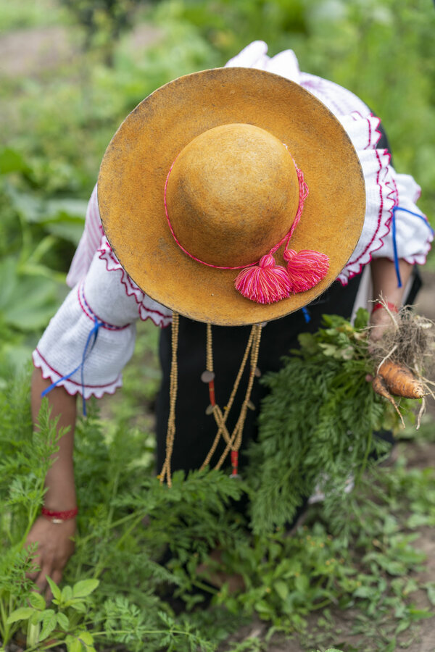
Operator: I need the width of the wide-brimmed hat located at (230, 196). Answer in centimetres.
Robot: 38
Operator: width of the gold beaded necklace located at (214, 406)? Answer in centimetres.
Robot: 15
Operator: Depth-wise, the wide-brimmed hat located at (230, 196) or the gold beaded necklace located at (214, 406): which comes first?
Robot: wide-brimmed hat
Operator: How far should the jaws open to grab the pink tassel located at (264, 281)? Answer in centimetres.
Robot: 7
